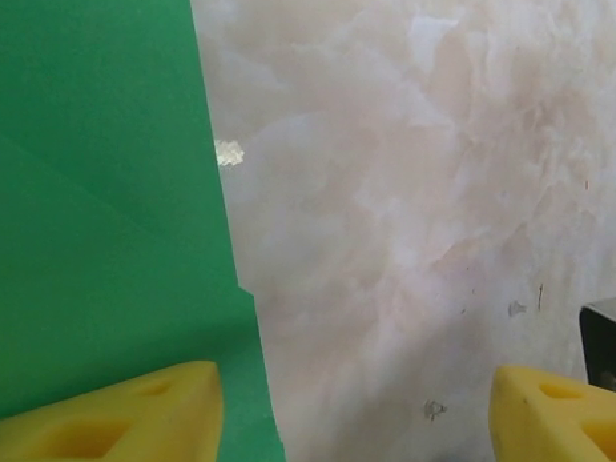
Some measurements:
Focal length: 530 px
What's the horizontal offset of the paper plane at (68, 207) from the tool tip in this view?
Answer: Left: 1.7 inches.
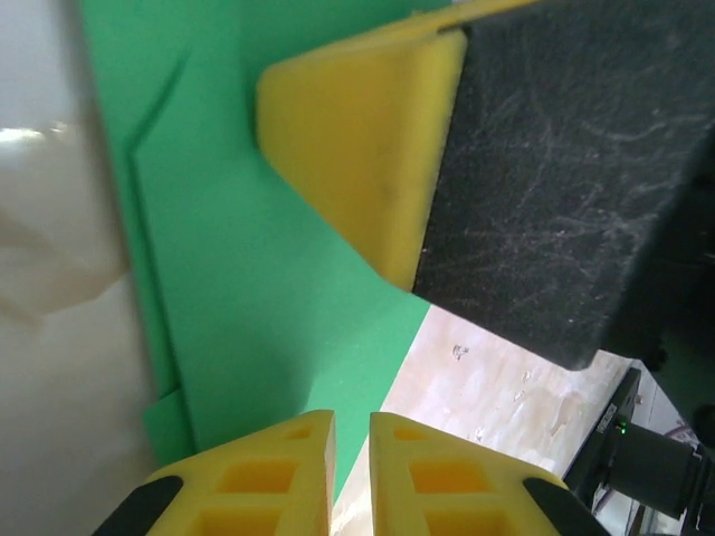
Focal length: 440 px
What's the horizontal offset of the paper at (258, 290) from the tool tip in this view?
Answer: Left: 0.8 inches.
